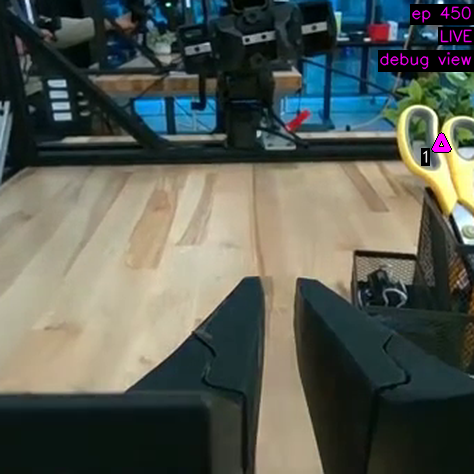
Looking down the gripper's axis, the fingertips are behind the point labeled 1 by 25.7 centimeters.
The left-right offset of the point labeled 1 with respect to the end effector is 14.2 centimeters right.
